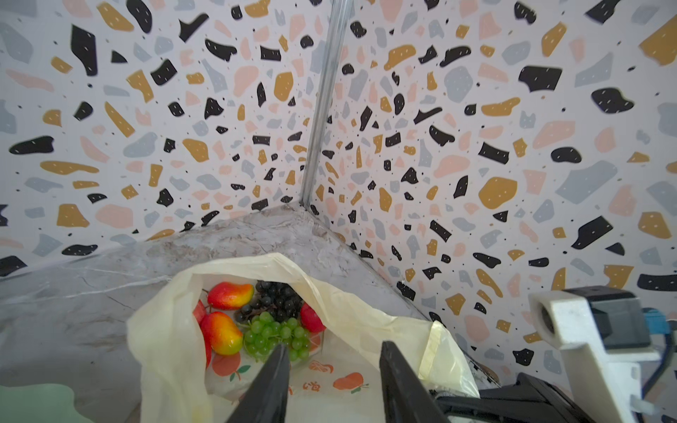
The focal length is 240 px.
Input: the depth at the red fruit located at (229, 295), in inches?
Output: 17.8
